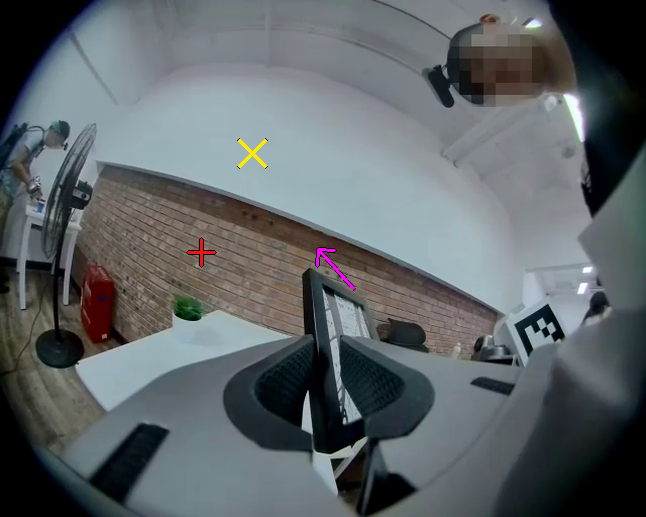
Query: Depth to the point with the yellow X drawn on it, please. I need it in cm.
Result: 79.3 cm.
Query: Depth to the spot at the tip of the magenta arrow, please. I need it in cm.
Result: 95.7 cm.
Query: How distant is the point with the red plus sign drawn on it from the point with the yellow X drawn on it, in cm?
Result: 70.0 cm.
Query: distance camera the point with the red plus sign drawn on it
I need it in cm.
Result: 80.1 cm.
